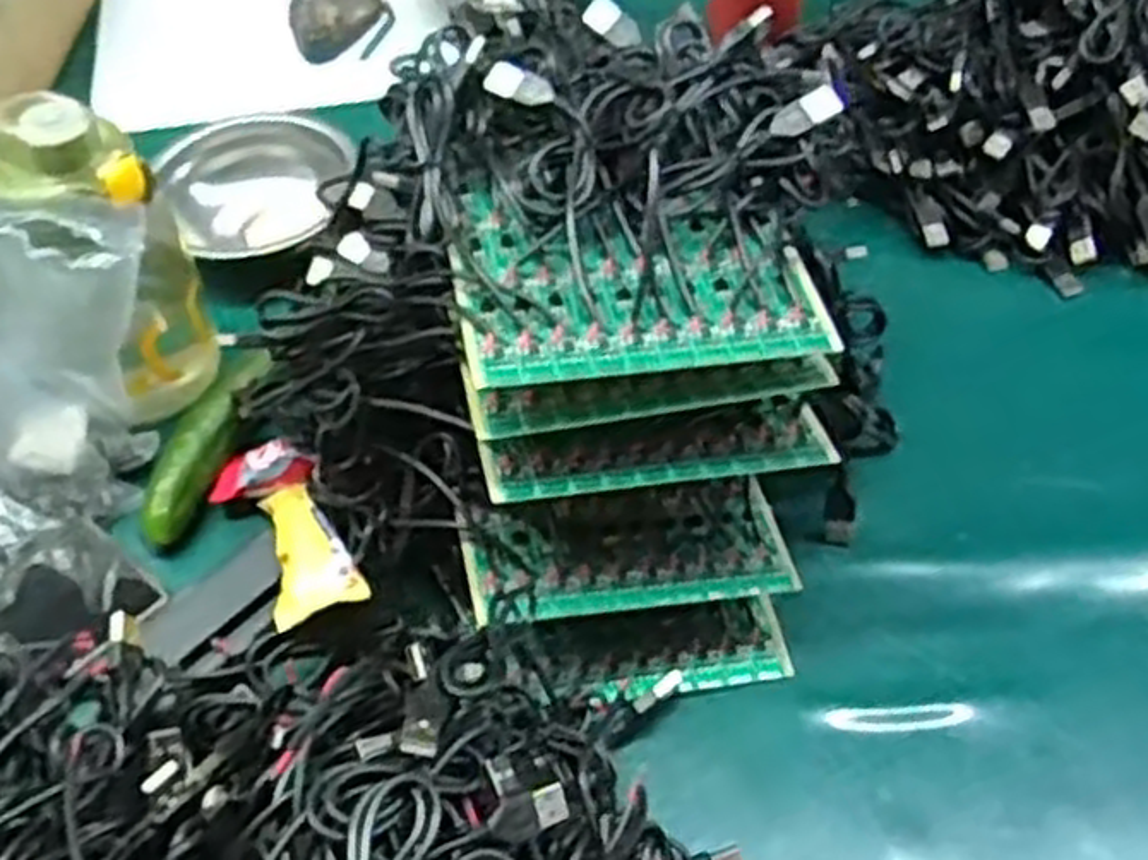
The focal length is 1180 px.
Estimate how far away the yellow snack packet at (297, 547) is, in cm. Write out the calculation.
Endpoints: (249, 449), (320, 612)
True size ≈ 8.3 cm
Apparent size = √((320 - 249)² + (612 - 449)²) = 178 px
Distance from the camera = focal length × true size / apparent size = 1180 × 8.3 / 178 = 55.0 cm
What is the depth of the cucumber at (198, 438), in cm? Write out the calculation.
Endpoints: (260, 348), (148, 546)
True size ≈ 11.6 cm
Apparent size = √((260 - 148)² + (546 - 348)²) = 227 px
Distance from the camera = focal length × true size / apparent size = 1180 × 11.6 / 227 = 60.3 cm
